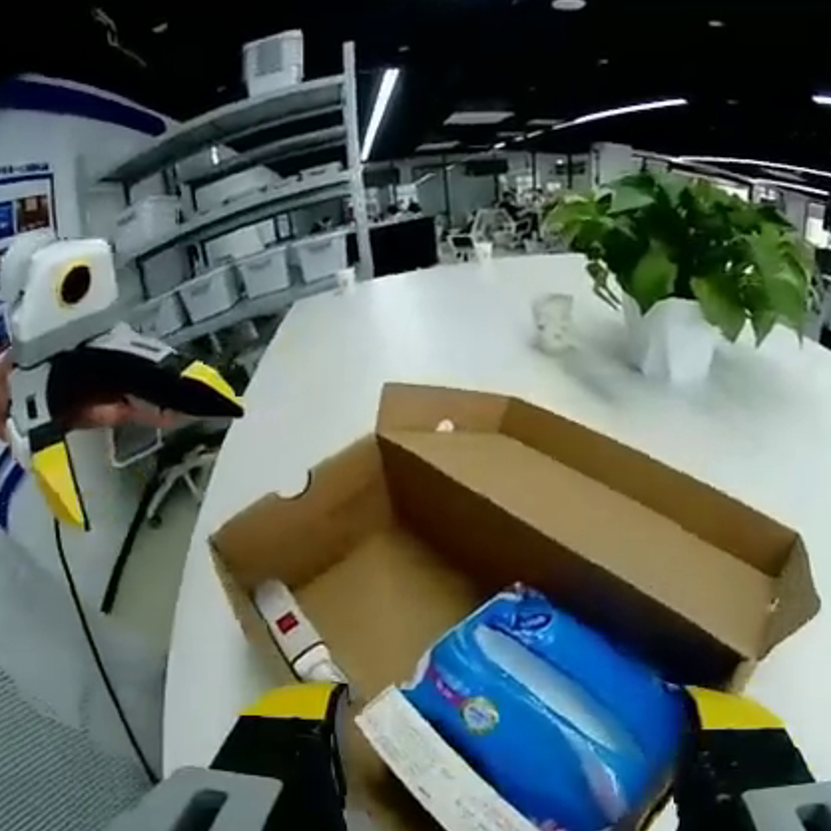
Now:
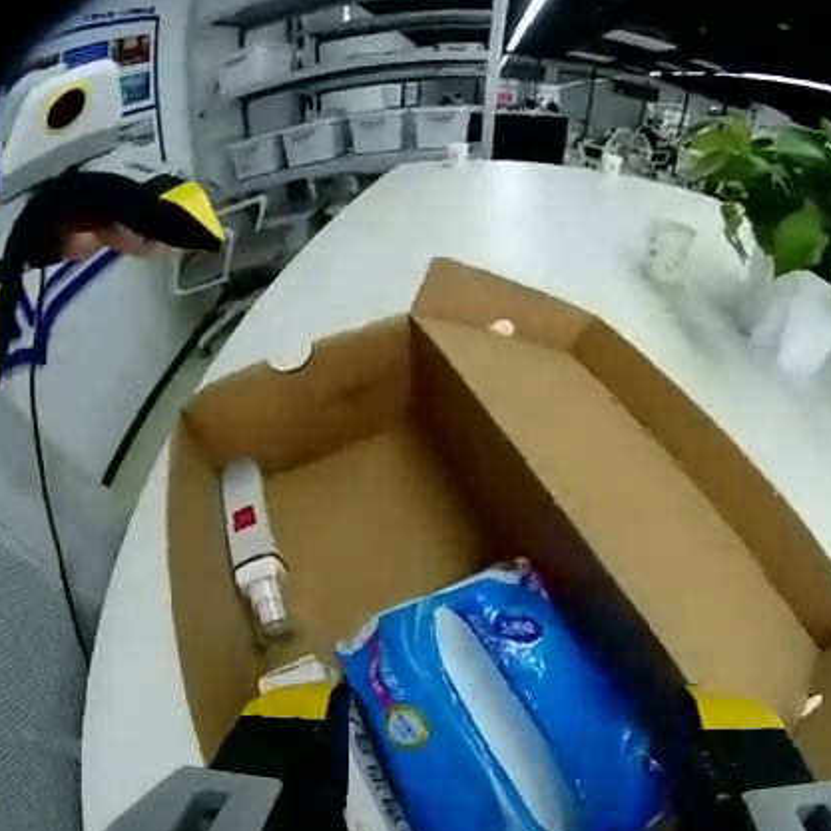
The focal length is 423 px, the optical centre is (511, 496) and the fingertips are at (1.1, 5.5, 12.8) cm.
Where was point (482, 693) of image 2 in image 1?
[526, 670]
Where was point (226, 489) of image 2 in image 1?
[261, 606]
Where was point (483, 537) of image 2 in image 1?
[482, 587]
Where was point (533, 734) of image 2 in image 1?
[574, 687]
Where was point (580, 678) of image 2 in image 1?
[591, 641]
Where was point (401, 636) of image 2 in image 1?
[453, 652]
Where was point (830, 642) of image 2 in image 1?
[778, 569]
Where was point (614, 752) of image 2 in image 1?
[640, 684]
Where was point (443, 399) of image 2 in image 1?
[418, 497]
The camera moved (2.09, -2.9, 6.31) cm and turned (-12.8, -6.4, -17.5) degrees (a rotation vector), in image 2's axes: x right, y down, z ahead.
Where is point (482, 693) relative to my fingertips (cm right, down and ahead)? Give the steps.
In image 1: (526, 670)
Lens distortion: small
Corrected for the turn = (526, 670) rotated by (12.8, 6.4, 17.5) degrees = (534, 573)
Parallax in y = 573 - 693 = -120 px
Pixels from centre = 573 - 496 = 77 px
Depth = (focal length * move down - pixels from centre * move ahead) / parallax = (423 * (-2.9) - 77 * 6.31) / (-120) = (-1226.7 - 485.87) / (-120) = -1712.57 / (-120) = 14.3 cm
Right of the camera ≈ -1.1 cm
Down from the camera ≈ 7.2 cm
Offset = (right, down, depth) - fingertips = (-1.1, 7.2, 14.3) - (1.1, 5.5, 12.8) = (-2.2, 1.7, 1.5) cm
If I closed now, would that point be between the fingertips? no
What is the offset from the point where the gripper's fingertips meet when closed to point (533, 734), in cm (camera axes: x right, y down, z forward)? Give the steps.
In image 1: (574, 687)
Lens distortion: noticeable, but triangulation still works here
Corrected for the turn = (574, 687) rotated by (12.8, 6.4, 17.5) degrees = (573, 601)
Parallax in y = 601 - 734 = -133 px
Pixels from centre = 601 - 496 = 105 px
Depth = (focal length * move down - pixels from centre * move ahead) / parallax = (423 * (-2.9) - 105 * 6.31) / (-133) = (-1226.7 - 662.55) / (-133) = -1889.25 / (-133) = 14.2 cm
Right of the camera ≈ 0.8 cm
Down from the camera ≈ 9.0 cm
Offset = (right, down, depth) - fingertips = (0.8, 9.0, 14.2) - (1.1, 5.5, 12.8) = (-0.3, 3.5, 1.4) cm
If I closed now, would that point be between the fingertips? no
